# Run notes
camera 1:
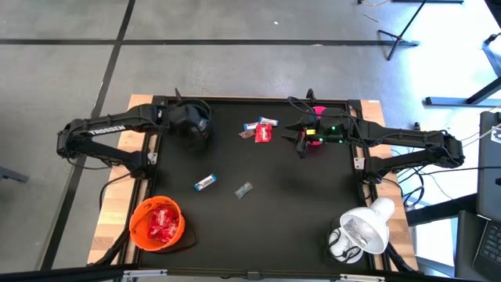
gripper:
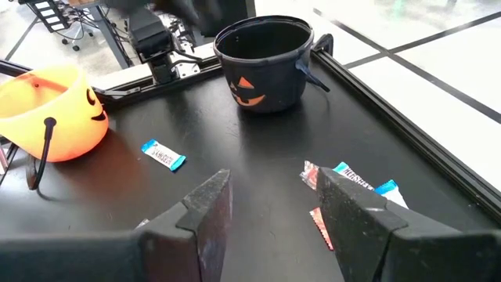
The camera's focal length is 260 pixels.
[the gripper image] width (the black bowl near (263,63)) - 15.9 centimetres.
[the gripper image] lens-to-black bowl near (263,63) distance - 39.5 centimetres.
